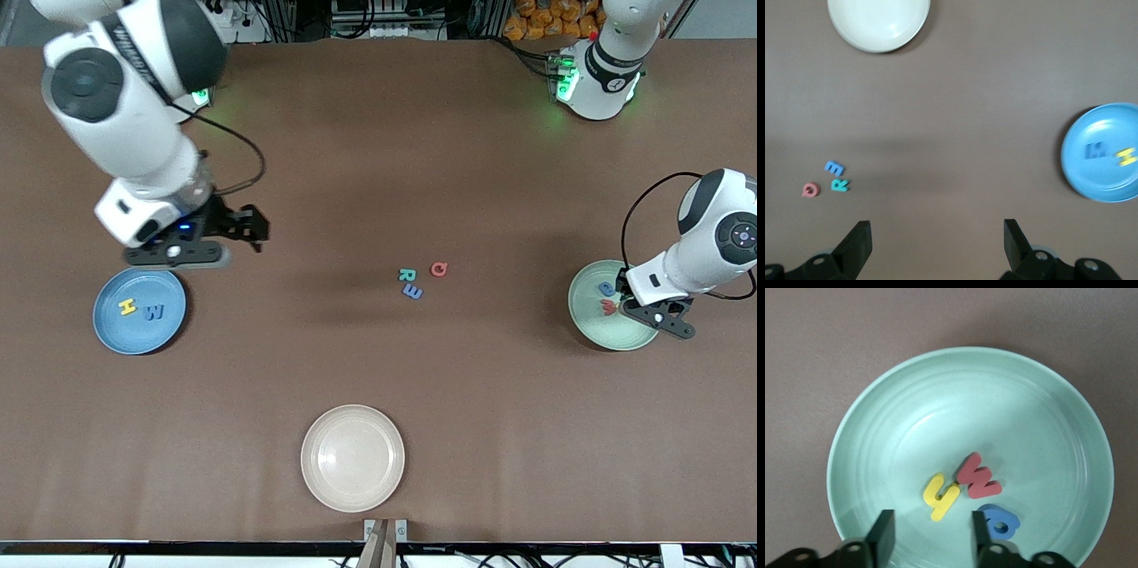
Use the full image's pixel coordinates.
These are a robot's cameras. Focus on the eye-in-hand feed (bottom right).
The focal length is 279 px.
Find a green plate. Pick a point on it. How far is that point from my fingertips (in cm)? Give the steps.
Where the fingertips would meet: pixel (932, 534), depth ≈ 16.4 cm
Green plate: pixel (897, 404), depth ≈ 20.0 cm
Forward = object depth − fingertip depth = 20.0 − 16.4 = 3.6 cm
Right of the fingertips ≈ -2.7 cm
Down from the fingertips ≈ -8.0 cm
Distance = √(forward² + right² + down²) = √(3.6² + (-2.7)² + (-8.0)²) = 9.2 cm
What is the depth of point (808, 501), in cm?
22.9
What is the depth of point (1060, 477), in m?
0.210
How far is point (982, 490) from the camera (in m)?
0.211
